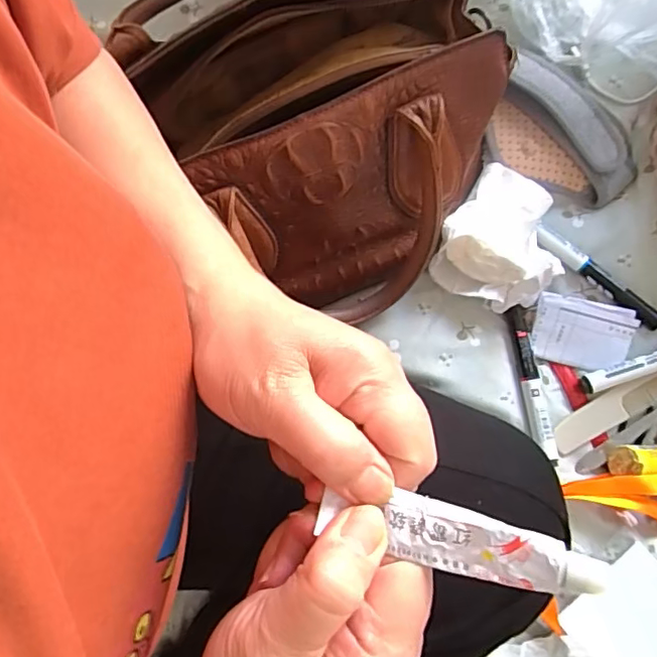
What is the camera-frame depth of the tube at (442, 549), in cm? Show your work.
Edges: (321, 502), (605, 583)
Physical span across the view ≈ 9.9 cm
Span in pixels = √((605 - 321)² + (583 - 502)²) = 295 px
Focal length ≈ 560 px
Distance = focal length × physical span / span in pixels = 560 × 9.9 / 295 = 18.8 cm
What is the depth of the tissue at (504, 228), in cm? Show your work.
Edges: (520, 174), (456, 295)
Physical span across the view ≈ 11.1 cm
Span in pixels = √((520 - 456)² + (295 - 174)²) = 137 px
Distance = focal length × physical span / span in pixels = 560 × 11.1 / 137 = 45.4 cm
